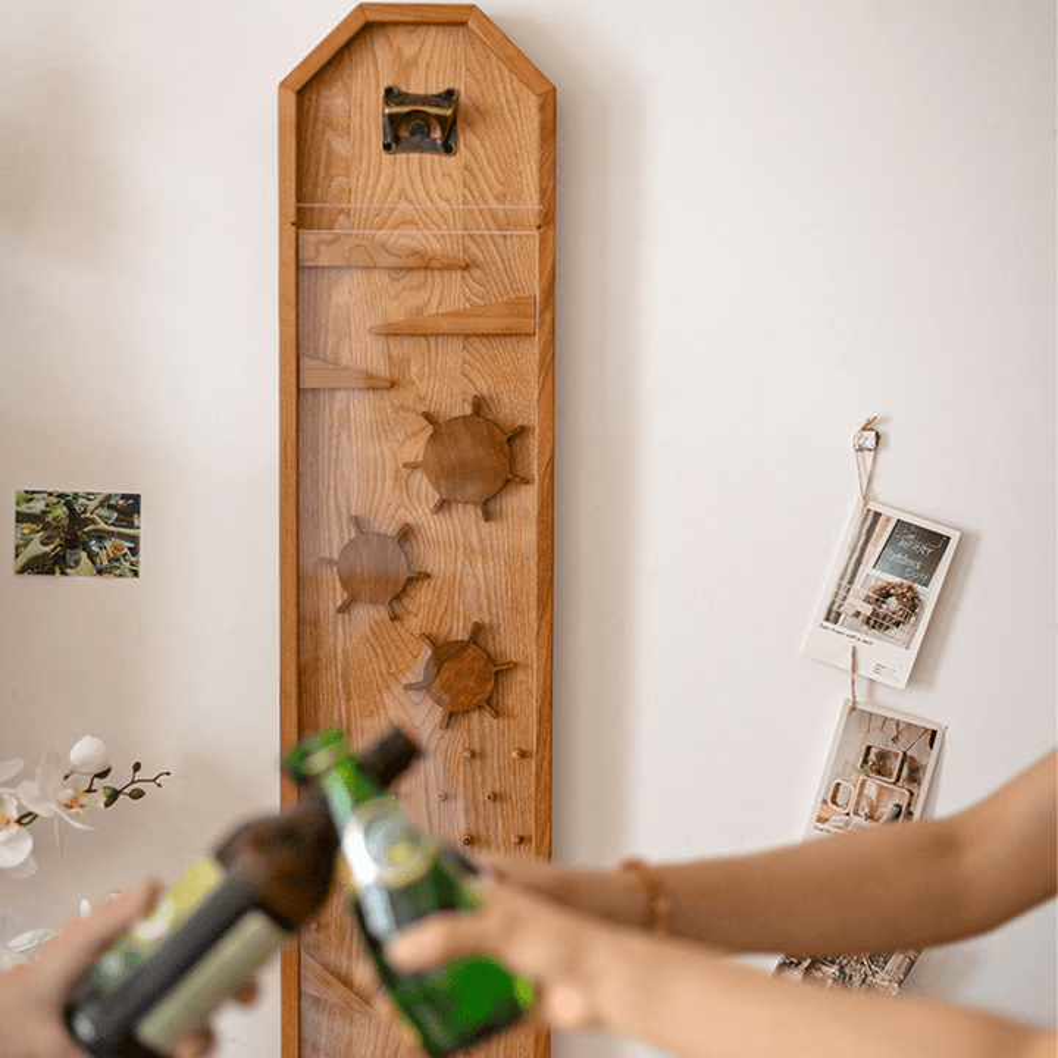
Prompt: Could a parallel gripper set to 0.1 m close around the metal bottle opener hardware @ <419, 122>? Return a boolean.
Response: True

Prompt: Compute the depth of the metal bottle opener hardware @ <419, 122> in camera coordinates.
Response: About 1.133 m.

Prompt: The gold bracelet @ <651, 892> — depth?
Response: About 0.765 m.

